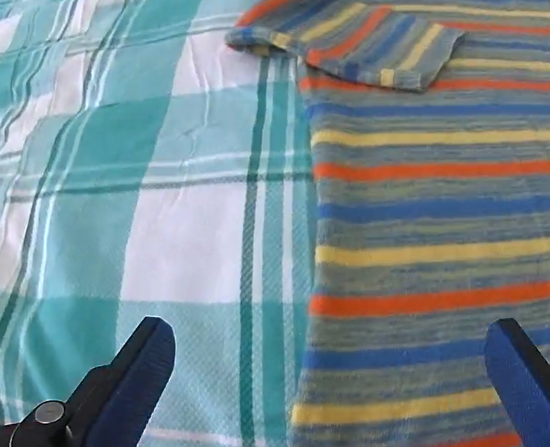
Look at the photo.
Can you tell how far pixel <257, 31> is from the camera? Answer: 11.3 in
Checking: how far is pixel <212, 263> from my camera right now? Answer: 8.8 in
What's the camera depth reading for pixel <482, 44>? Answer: 11.0 in
